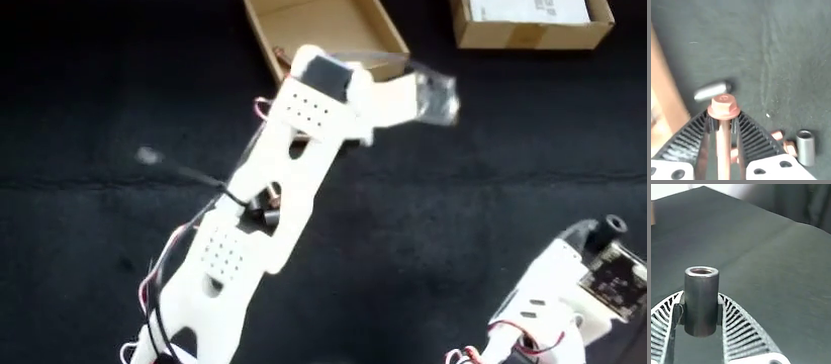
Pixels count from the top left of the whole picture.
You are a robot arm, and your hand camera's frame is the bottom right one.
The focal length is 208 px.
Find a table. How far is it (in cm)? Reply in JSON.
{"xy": [780, 277], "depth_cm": 31.7}
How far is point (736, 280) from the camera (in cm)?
31.1
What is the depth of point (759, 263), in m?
0.343
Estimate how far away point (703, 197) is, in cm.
56.1
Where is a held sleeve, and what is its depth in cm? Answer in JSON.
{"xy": [701, 296], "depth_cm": 11.8}
